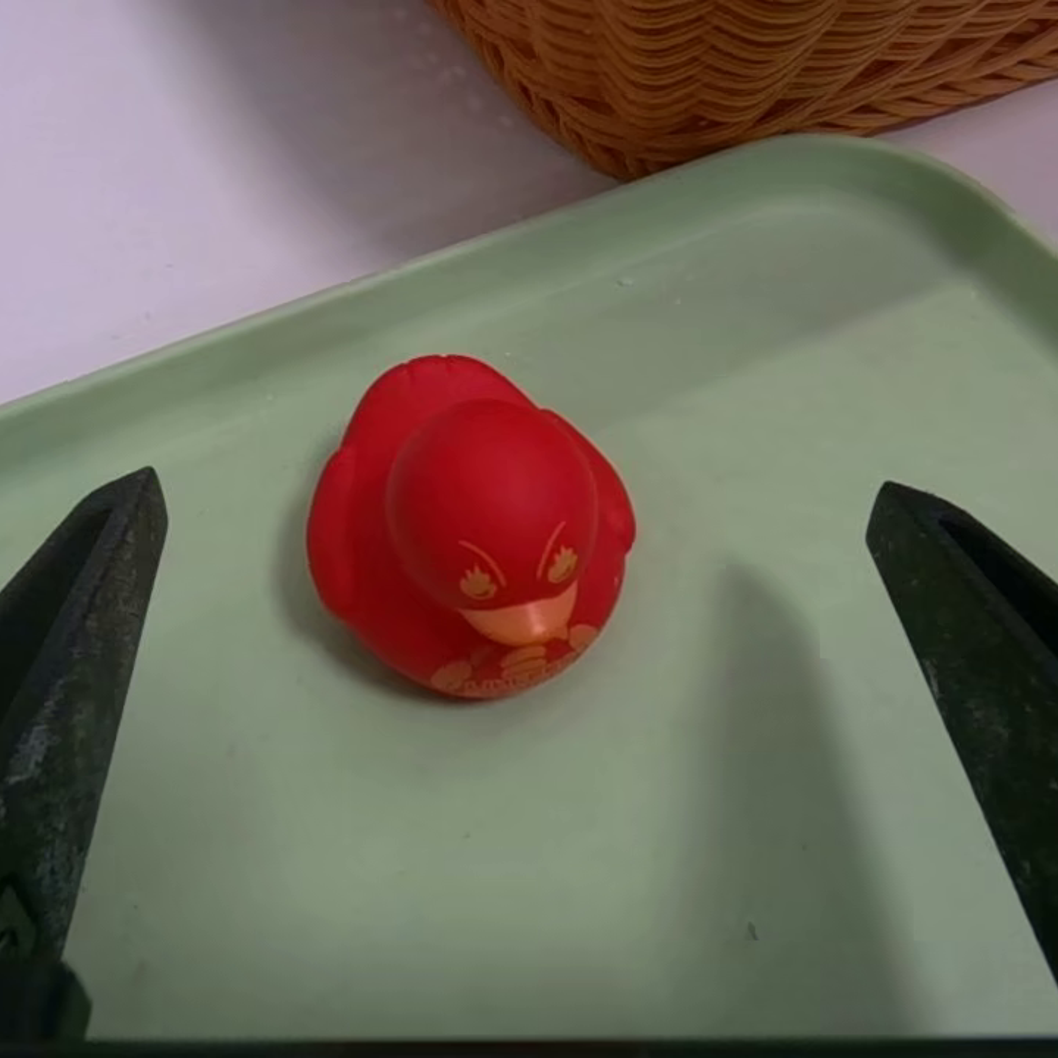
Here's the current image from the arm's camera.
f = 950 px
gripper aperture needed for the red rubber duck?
~4.6cm
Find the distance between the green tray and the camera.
~12.8cm
